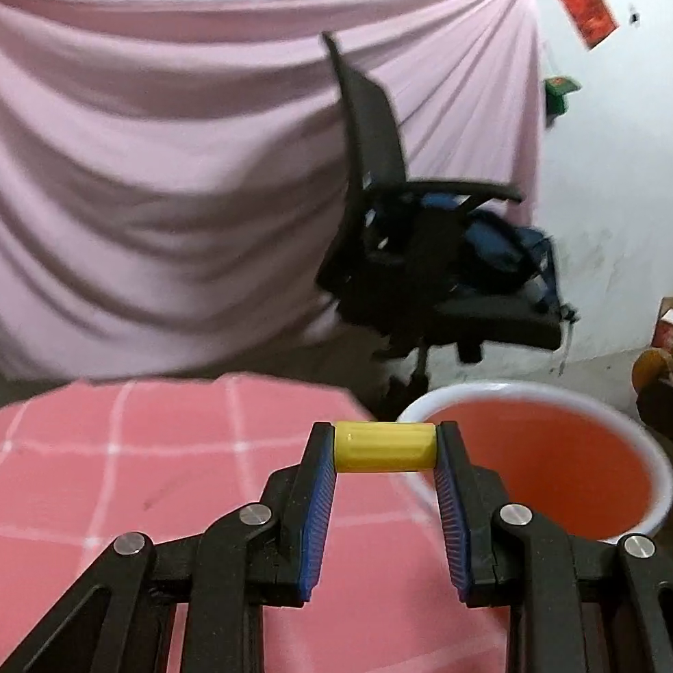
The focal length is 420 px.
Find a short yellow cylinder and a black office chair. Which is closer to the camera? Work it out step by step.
Short yellow cylinder: at (385, 456), depth ≈ 11.1 cm
Black office chair: at (433, 250), depth ≈ 62.2 cm
Comparison: 11.1 < 62.2
Closer to the camera: short yellow cylinder
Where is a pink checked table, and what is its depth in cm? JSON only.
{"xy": [70, 483], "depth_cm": 22.0}
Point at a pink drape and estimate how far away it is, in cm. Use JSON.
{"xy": [139, 196], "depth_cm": 82.0}
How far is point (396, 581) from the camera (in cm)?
20.0
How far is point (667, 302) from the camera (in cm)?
204.0
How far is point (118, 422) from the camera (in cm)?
29.3
